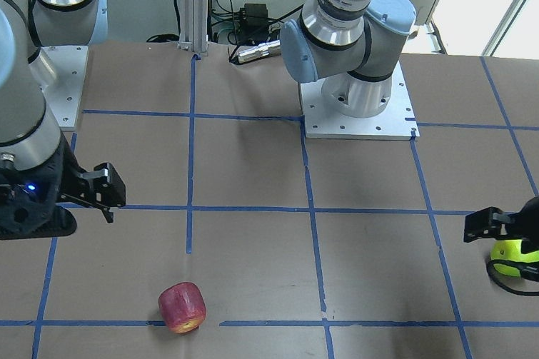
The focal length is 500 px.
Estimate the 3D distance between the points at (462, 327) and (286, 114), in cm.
56.5
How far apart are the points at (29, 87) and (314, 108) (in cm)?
79.4
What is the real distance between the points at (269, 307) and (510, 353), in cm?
42.1
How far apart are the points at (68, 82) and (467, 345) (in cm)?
96.8
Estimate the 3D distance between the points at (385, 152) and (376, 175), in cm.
7.0
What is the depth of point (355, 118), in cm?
109.0
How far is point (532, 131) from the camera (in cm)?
111.2
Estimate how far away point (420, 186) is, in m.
1.03
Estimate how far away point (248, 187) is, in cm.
100.1
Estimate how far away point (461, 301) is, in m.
0.90
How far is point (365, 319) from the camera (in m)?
0.87
